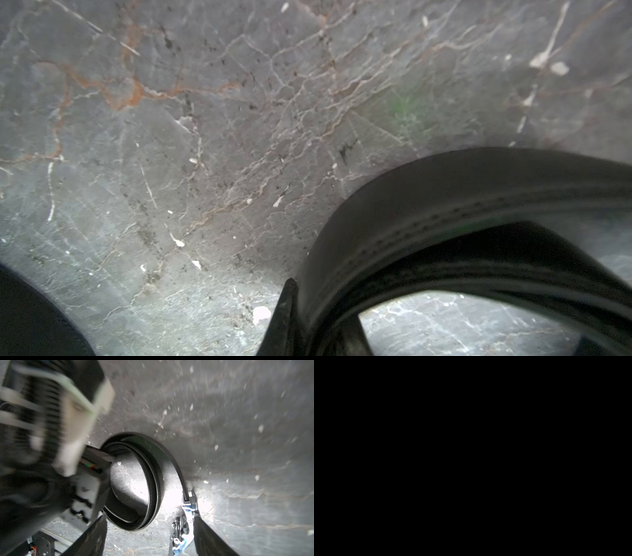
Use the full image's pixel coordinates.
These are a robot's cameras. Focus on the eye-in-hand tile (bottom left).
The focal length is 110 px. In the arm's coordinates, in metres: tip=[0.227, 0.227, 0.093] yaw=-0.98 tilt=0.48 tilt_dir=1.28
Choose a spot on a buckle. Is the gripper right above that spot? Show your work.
Buckle: at (188, 504)
Spot straight below the gripper: (170, 487)
Gap right in the picture ≈ 0.029 m
Gap up in the picture ≈ -0.017 m
Picture right, in the arm's axes = (cos(yaw), sin(yaw)) = (cos(-0.98), sin(-0.98)) = (0.557, -0.830)
Picture up, in the arm's axes = (-sin(yaw), cos(yaw)) = (0.830, 0.557)
Move = gap right × picture right + gap up × picture up = 0.029 × (0.557, -0.830) + (-0.017) × (0.830, 0.557) = (0.002, -0.034) m
Target = tip + move = (0.227, 0.227) + (0.002, -0.034) = (0.229, 0.193) m
Length of the move = √(0.002² + (-0.034)²) = 0.034 m
Lined up (within 0.02 m)? 0.034 ≥ 0.02, so no
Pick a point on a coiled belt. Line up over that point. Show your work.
Coiled belt: at (152, 468)
Spot straight below the gripper: (170, 487)
Gap right in the picture ≈ -0.024 m
Gap up in the picture ≈ 0.028 m
Picture right, in the arm's axes = (cos(yaw), sin(yaw)) = (cos(-0.98), sin(-0.98)) = (0.557, -0.830)
Picture up, in the arm's axes = (-sin(yaw), cos(yaw)) = (0.830, 0.557)
Move = gap right × picture right + gap up × picture up = -0.024 × (0.557, -0.830) + 0.028 × (0.830, 0.557) = (0.010, 0.036) m
Target = tip + move = (0.227, 0.227) + (0.010, 0.036) = (0.237, 0.263) m
Length of the move = √(0.010² + 0.036²) = 0.037 m
Lined up before moving (within 0.02 m)? 0.037 ≥ 0.02, so no
